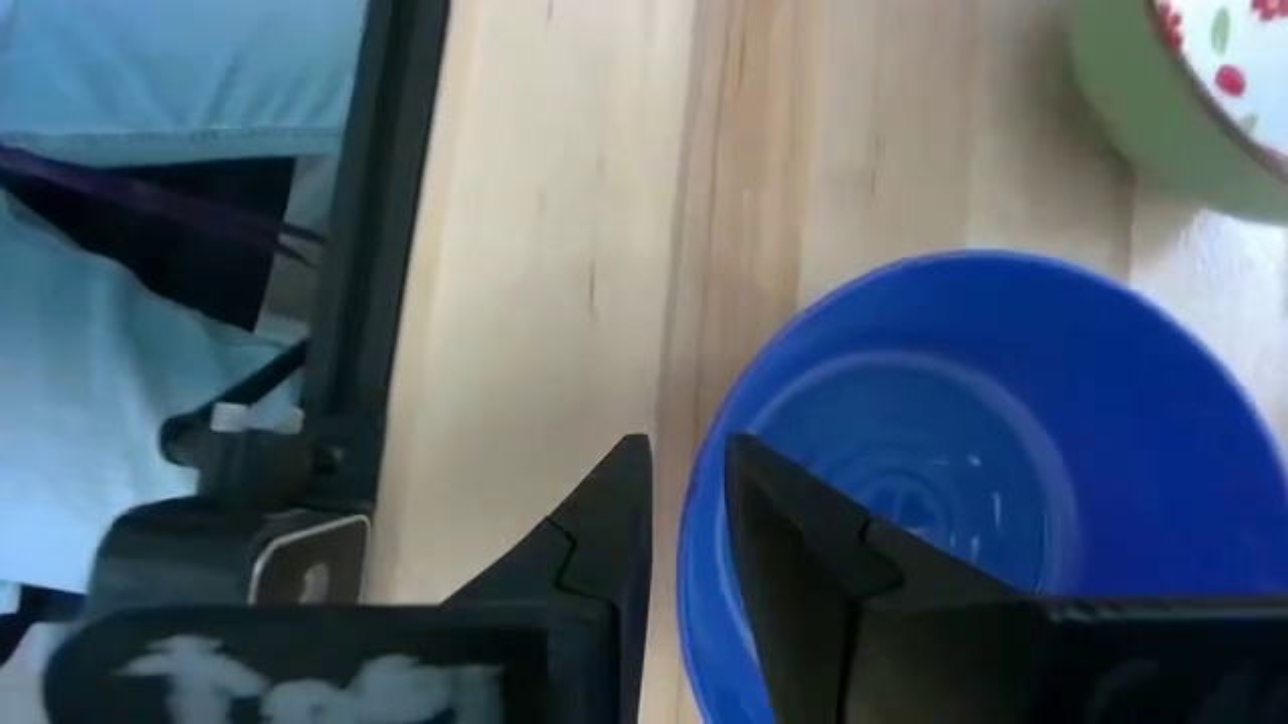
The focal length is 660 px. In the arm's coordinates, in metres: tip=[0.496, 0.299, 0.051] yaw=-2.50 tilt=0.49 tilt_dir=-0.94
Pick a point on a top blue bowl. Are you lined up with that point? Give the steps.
Top blue bowl: at (987, 391)
Going straight down, the gripper lands at: (683, 465)
Offset right in the picture: about 0.072 m
Offset up in the picture: about 0.018 m
Picture right, in the arm's axes = (cos(yaw), sin(yaw)) = (cos(-2.50), sin(-2.50)) = (-0.801, -0.598)
Picture up, in the arm's axes = (-sin(yaw), cos(yaw)) = (0.598, -0.801)
Move = offset right * picture right + offset up * picture up = 0.072 * (-0.801, -0.598) + 0.018 * (0.598, -0.801) = (-0.047, -0.057) m
New position = tip + move = (0.496, 0.299) + (-0.047, -0.057) = (0.449, 0.242) m
Distance to move = sqrt((-0.047)^2 + (-0.057)^2) = 0.074 m
Lined up (within 0.02 m)? 0.074 >= 0.02, so no
